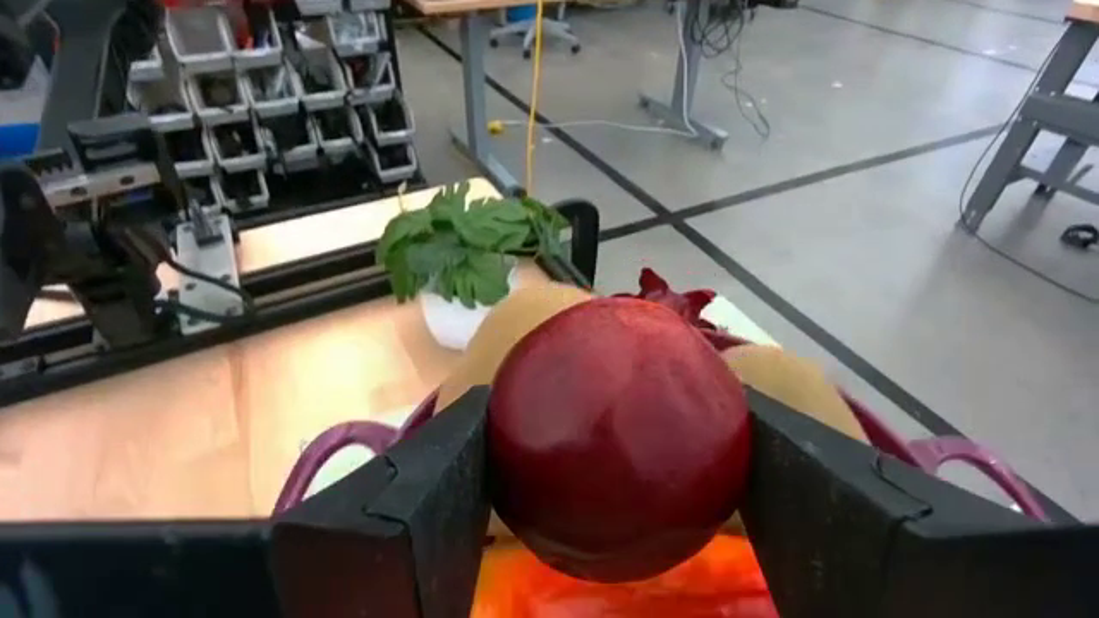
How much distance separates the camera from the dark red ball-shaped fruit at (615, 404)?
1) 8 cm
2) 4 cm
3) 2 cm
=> 1)
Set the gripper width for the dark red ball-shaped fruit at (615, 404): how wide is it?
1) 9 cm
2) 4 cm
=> 2)
